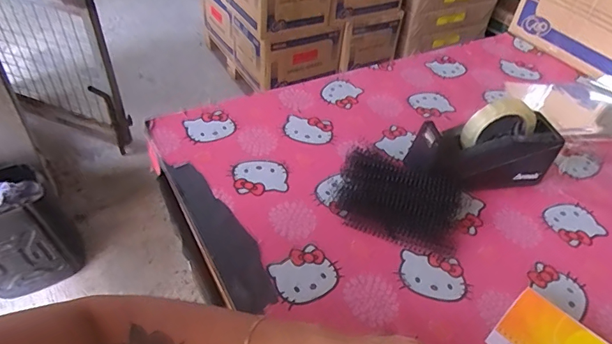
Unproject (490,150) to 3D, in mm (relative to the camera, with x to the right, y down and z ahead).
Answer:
(265, -30, 644)

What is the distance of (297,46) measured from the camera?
2.143m

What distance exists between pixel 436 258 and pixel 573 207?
25.8cm

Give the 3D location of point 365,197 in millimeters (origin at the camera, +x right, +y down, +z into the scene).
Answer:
(83, 36, 620)

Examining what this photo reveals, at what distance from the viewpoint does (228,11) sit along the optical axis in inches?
88.45

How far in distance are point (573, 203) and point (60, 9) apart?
1.764 meters

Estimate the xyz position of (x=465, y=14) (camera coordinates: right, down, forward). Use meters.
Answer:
(0.917, -0.904, 2.608)

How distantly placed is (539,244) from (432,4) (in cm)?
212.4

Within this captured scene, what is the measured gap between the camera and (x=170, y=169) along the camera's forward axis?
659 millimetres

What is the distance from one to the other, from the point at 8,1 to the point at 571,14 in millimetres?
1912

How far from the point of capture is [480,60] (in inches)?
39.61

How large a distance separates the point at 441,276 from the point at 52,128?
1934mm

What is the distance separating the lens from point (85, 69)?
6.596 feet

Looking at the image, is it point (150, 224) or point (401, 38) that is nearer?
point (150, 224)

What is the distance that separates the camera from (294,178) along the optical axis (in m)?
0.670

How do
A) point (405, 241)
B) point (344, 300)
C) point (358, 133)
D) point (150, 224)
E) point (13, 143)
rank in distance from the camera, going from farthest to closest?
point (150, 224)
point (13, 143)
point (358, 133)
point (405, 241)
point (344, 300)

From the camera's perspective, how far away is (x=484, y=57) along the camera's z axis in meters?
1.023

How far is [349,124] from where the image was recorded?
0.784 metres

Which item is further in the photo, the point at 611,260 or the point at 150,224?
the point at 150,224

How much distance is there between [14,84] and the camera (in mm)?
2172

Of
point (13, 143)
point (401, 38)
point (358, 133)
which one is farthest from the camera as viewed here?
point (401, 38)

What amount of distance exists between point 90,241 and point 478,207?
4.885ft
